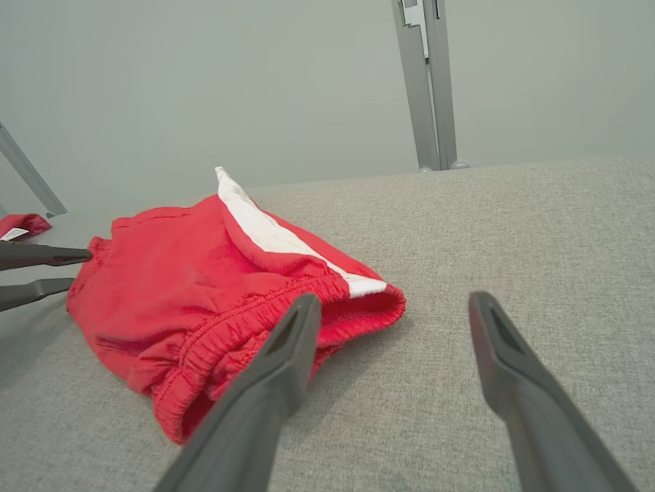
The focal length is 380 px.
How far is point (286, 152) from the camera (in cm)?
71.3
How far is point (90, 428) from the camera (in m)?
0.20
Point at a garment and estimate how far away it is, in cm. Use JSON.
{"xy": [188, 285], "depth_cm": 18.5}
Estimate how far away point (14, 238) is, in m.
0.45
